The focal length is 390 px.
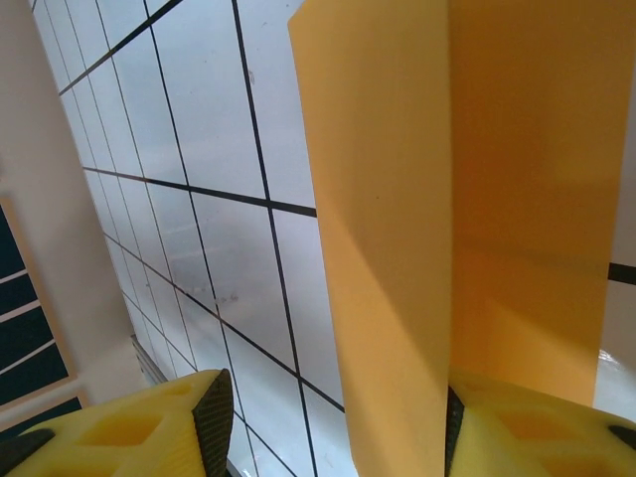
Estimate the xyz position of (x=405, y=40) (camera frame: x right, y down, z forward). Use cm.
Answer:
(2.3, -5.2, 10.0)

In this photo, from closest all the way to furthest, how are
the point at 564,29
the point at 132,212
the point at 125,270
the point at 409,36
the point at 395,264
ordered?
the point at 564,29 → the point at 409,36 → the point at 395,264 → the point at 132,212 → the point at 125,270

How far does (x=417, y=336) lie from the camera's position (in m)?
0.128

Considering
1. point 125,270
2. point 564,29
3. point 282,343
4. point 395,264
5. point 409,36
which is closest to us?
point 564,29

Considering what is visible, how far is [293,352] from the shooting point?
0.705 ft

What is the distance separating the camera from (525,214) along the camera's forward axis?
9.4cm

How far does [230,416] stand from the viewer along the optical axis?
0.094 meters

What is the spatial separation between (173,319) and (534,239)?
0.392 metres

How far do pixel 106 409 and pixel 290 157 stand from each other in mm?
115

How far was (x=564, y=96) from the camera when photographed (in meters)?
0.080

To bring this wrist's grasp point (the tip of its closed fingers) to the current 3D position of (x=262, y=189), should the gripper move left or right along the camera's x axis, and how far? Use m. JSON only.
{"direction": "left", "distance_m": 0.028}

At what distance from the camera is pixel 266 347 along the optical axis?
0.243 metres

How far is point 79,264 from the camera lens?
0.631 meters

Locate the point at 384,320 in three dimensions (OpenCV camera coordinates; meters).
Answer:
(0.024, 0.028, 0.141)

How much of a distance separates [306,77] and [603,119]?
0.092 m

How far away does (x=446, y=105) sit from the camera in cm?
9.8

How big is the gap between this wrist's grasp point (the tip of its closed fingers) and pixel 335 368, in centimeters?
9.6

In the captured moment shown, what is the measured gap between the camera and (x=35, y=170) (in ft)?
1.889

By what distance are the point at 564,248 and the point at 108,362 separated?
765 mm

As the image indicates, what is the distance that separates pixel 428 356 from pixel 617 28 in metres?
0.095

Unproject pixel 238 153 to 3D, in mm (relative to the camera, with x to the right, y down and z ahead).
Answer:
(-39, -44, 194)

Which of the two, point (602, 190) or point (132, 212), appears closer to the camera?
point (602, 190)

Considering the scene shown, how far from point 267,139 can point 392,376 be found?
11.0cm

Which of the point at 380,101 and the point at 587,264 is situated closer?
the point at 587,264

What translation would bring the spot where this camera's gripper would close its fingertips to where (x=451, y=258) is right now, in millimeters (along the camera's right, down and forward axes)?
(36, -30, 18)

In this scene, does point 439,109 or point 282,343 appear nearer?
point 439,109

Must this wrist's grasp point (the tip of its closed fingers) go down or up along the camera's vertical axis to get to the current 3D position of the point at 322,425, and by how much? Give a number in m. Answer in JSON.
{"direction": "down", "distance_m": 0.066}
